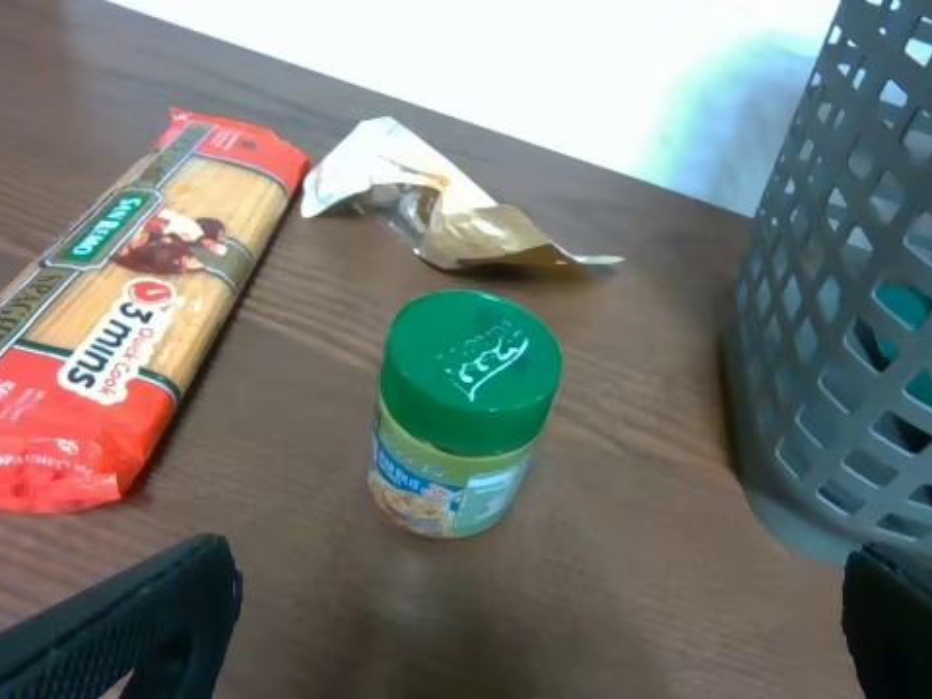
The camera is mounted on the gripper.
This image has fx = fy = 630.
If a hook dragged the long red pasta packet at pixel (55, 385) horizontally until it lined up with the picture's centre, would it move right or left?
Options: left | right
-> right
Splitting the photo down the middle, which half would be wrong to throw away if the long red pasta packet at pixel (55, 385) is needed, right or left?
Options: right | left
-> left
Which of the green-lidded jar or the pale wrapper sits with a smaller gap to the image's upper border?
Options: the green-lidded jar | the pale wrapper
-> the pale wrapper
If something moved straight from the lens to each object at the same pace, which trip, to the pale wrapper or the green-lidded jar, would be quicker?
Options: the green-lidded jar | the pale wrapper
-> the green-lidded jar
